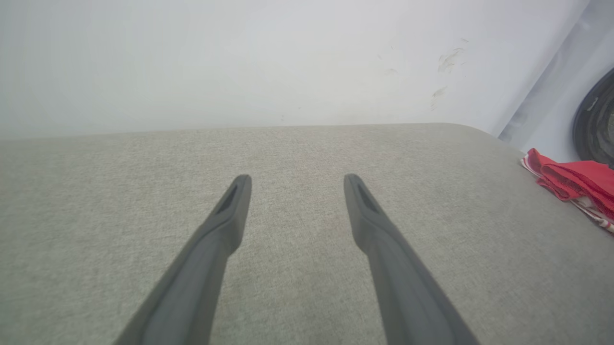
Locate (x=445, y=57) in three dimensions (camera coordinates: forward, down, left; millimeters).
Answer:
(614, -282, -373)

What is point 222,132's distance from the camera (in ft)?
1.12

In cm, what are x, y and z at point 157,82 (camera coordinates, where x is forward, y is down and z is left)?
(41.5, -14.5, 26.4)

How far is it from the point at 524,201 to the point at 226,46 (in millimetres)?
519

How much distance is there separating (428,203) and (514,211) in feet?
0.39

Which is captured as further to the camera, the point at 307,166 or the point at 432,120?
the point at 432,120

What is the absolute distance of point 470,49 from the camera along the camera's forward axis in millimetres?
626

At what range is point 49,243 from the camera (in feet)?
0.51

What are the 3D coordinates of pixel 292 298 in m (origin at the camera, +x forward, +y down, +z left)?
(0.153, 0.089, 0.008)

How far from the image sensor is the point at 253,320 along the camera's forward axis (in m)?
0.14

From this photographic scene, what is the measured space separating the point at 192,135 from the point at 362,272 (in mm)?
275

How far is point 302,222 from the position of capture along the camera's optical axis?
20.7 cm

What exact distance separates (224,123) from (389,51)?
16.27 inches

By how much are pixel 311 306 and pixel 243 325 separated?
43mm

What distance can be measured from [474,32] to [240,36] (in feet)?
1.96

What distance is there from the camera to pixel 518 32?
64.5 centimetres

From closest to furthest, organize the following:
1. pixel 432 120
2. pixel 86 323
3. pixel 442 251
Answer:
pixel 86 323 → pixel 442 251 → pixel 432 120

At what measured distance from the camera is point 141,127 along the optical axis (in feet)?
1.46

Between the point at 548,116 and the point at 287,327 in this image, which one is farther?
the point at 548,116

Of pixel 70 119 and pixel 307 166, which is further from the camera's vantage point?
pixel 70 119

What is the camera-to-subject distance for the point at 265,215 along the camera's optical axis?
0.21m

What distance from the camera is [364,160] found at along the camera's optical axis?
1.022 feet

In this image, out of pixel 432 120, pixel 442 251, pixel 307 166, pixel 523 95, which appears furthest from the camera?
pixel 523 95
